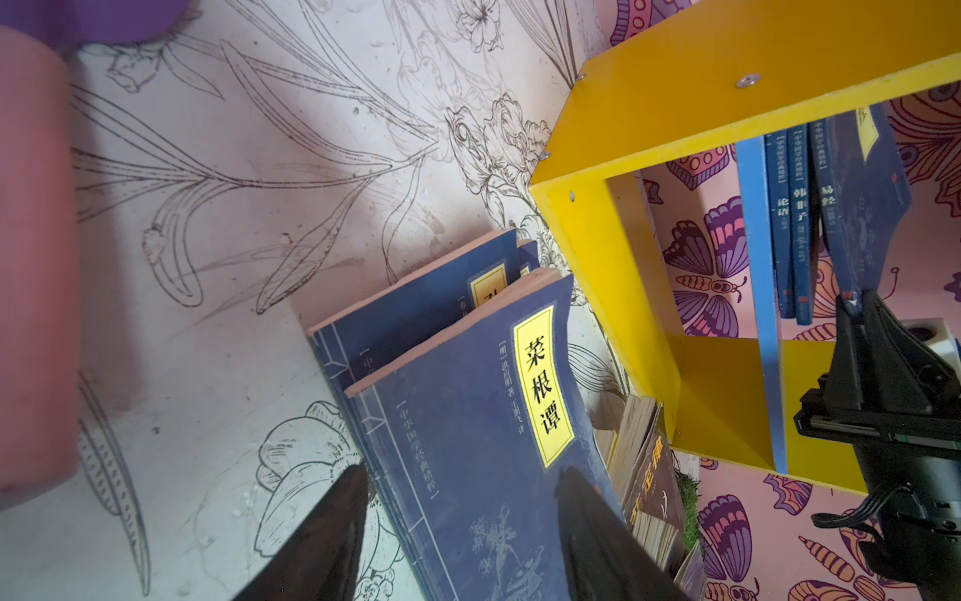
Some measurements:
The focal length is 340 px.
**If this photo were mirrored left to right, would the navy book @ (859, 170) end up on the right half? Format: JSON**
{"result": "no"}

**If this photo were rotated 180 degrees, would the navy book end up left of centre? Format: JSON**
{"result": "yes"}

